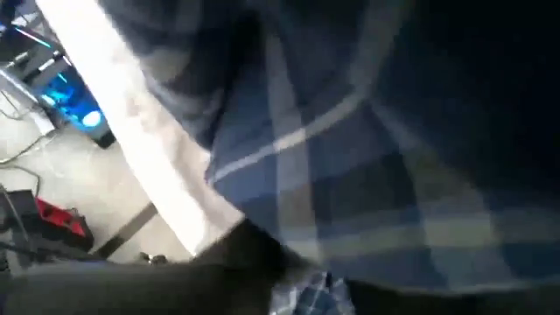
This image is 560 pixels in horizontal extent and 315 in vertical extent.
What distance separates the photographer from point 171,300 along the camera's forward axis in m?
0.036

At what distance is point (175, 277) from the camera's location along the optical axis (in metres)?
0.036

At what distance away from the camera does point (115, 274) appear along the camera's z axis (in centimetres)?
3.6

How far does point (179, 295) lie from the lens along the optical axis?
0.036m
